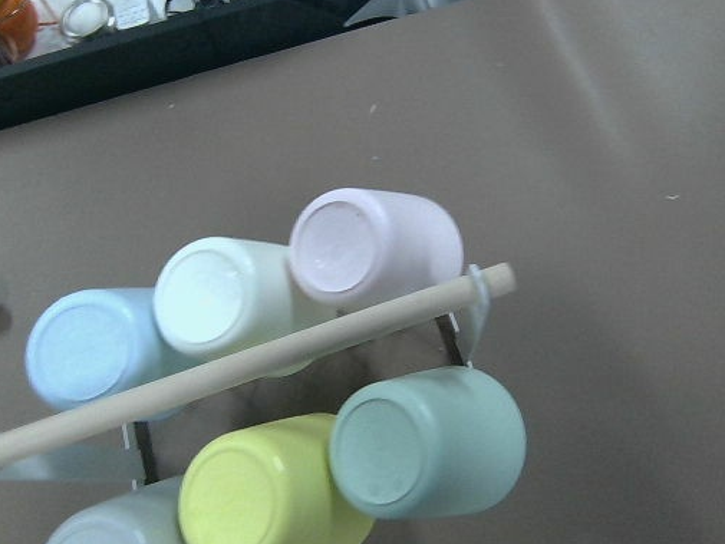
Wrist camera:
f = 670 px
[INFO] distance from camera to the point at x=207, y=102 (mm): 536
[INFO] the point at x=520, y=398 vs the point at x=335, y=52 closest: point at x=520, y=398
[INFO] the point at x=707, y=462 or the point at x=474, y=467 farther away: point at x=707, y=462
